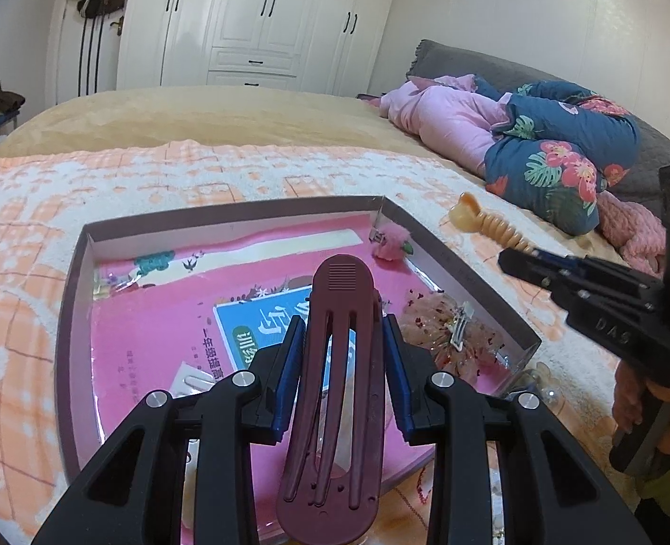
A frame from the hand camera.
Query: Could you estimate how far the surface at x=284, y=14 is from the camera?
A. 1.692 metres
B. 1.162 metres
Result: A
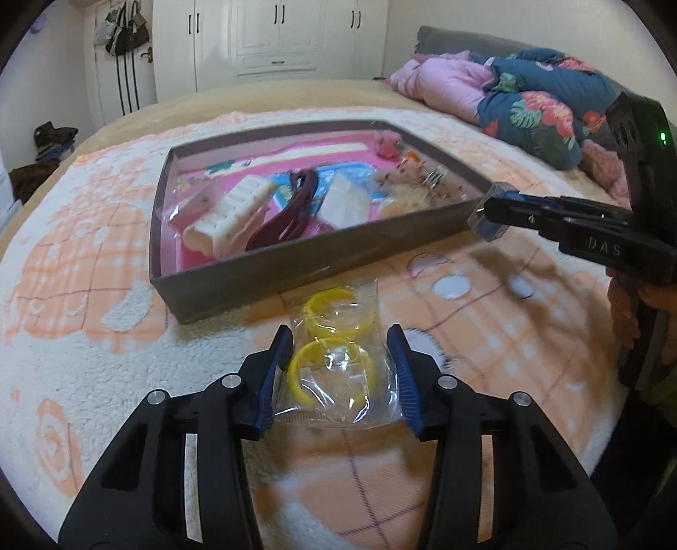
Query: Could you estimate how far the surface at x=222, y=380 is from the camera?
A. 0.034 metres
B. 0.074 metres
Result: B
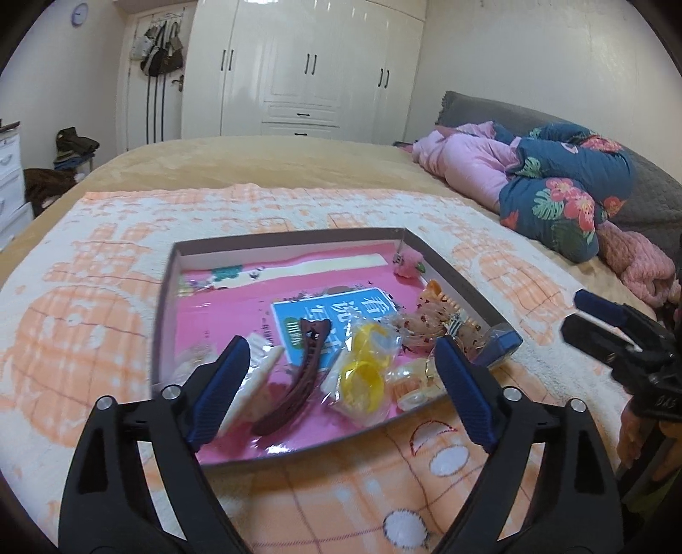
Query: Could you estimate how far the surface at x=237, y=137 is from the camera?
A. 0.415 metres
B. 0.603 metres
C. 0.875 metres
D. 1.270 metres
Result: D
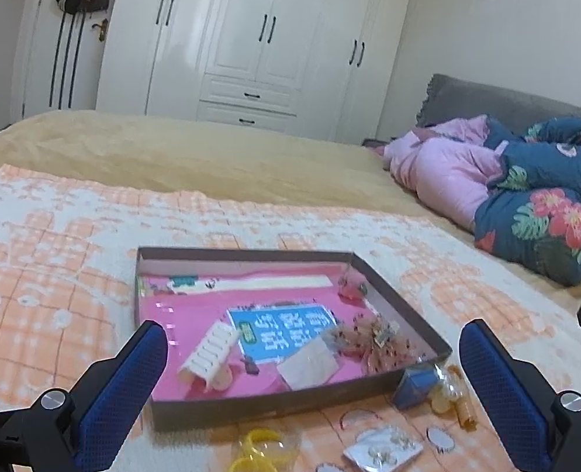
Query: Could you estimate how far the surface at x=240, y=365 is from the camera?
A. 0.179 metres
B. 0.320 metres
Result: B
